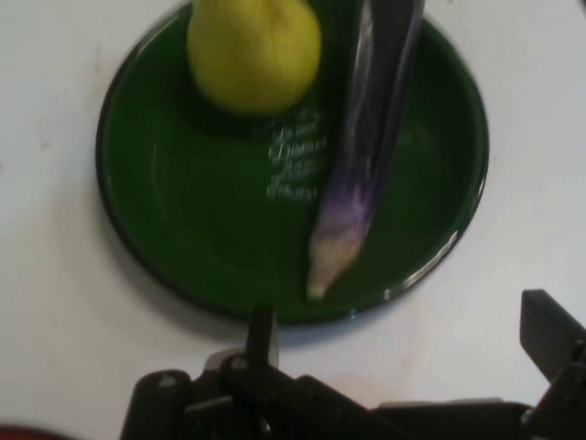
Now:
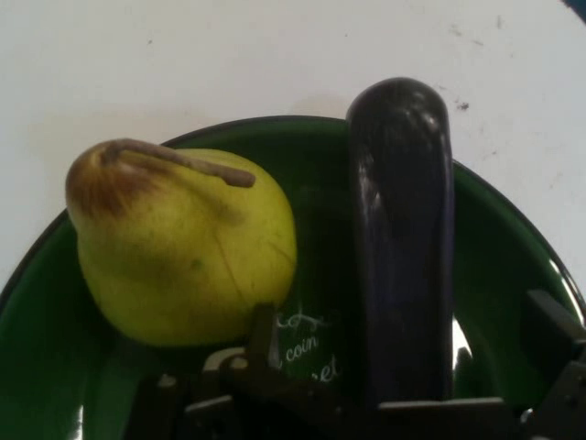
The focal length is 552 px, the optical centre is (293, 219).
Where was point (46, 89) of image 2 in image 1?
out of view
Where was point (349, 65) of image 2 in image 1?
out of view
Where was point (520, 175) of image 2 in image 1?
[476, 52]
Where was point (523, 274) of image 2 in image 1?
[453, 101]
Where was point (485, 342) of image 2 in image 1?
[421, 143]
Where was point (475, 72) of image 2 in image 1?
out of view
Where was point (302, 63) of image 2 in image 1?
out of view
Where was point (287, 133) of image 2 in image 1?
out of view
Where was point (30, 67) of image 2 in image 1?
out of view
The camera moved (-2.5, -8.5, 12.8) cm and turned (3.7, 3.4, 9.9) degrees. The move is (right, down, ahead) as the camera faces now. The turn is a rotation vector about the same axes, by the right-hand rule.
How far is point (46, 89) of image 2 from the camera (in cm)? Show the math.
Match in image 1: out of view, so can't triangulate
Estimated depth ≈ 29.2 cm
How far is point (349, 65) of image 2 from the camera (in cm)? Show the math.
Match in image 1: out of view, so can't triangulate
Estimated depth ≈ 29.5 cm
